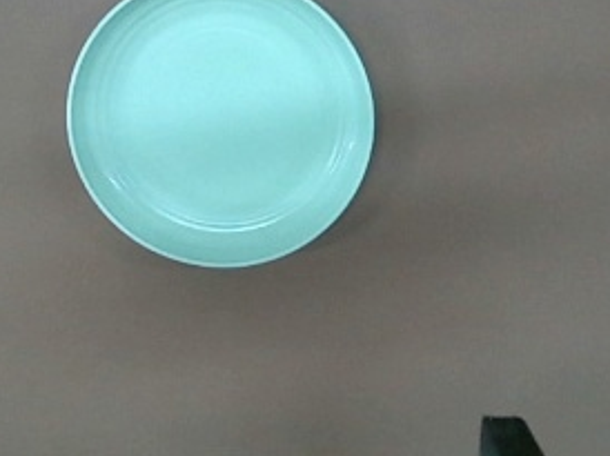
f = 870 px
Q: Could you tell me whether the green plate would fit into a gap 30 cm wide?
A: Yes
